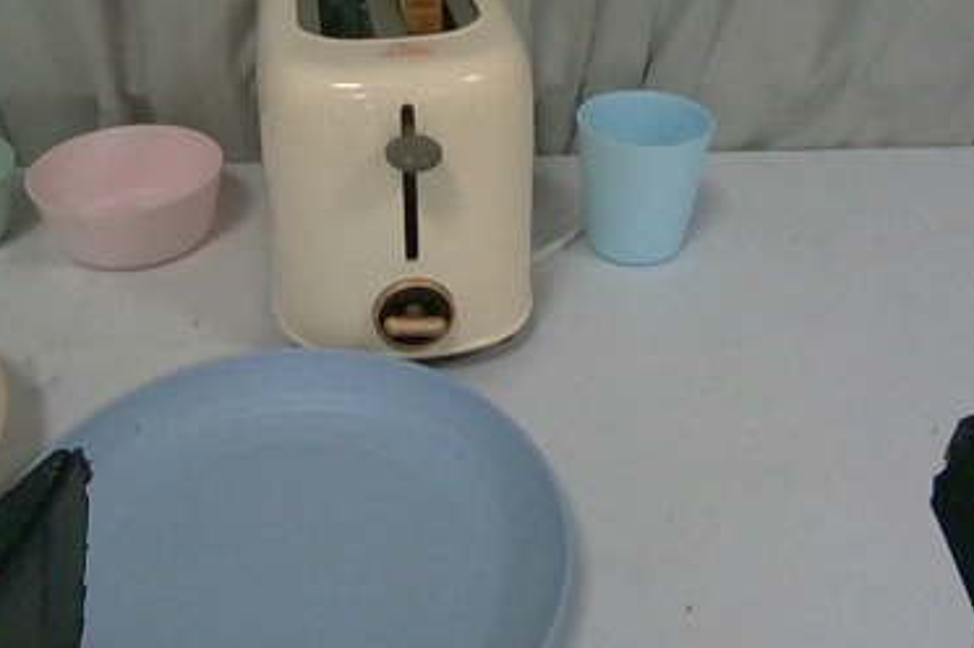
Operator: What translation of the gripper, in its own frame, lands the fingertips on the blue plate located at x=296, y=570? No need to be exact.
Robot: Left: 2 inches, down: 10 inches, forward: 9 inches.
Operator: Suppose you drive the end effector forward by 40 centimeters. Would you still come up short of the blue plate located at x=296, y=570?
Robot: No.
